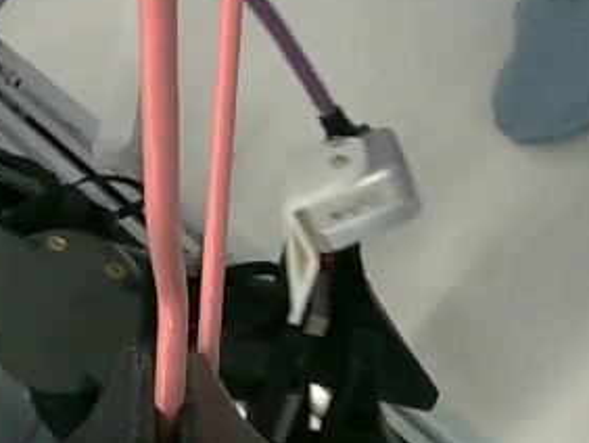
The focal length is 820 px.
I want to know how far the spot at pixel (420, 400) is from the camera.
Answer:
About 0.436 meters from the camera.
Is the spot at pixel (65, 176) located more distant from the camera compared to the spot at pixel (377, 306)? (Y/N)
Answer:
Y
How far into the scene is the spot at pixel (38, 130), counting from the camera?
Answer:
I'd say 0.695 meters.
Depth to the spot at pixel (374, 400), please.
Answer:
About 0.318 meters from the camera.
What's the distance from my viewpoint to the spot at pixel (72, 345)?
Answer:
Depth: 0.268 meters.
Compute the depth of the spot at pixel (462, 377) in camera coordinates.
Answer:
The depth is 0.534 meters.
